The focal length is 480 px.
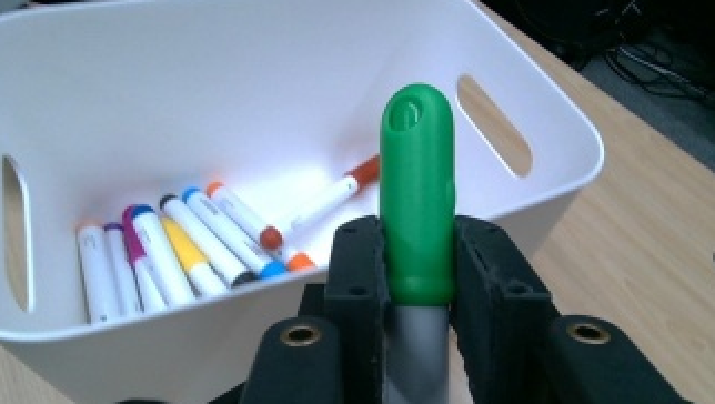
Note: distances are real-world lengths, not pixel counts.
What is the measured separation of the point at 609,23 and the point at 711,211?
156.4 centimetres

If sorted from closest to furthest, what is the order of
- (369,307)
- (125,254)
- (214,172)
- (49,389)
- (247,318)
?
(369,307) < (247,318) < (49,389) < (125,254) < (214,172)

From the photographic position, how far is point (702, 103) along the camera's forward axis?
1.685 metres

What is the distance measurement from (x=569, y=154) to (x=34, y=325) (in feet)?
0.814

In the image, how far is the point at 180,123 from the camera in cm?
30.5

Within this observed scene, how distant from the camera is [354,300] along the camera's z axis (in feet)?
0.238

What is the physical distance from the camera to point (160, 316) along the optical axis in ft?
0.472

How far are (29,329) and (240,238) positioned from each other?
14.0cm

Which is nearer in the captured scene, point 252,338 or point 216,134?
point 252,338

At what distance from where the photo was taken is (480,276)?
79 millimetres

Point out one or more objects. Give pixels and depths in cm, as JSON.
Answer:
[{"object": "white bin", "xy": [240, 56], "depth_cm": 29.1}, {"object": "green-capped marker", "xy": [418, 194], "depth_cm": 10.0}]

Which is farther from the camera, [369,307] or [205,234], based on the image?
[205,234]

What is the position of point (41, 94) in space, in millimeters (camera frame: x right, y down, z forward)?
(-161, -55, 253)

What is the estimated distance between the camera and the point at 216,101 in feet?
1.003

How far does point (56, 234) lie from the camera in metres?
0.262

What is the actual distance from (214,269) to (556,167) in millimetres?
209

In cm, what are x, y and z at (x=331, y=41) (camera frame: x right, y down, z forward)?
(-1.6, -10.1, 30.8)

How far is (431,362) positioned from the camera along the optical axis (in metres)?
0.094
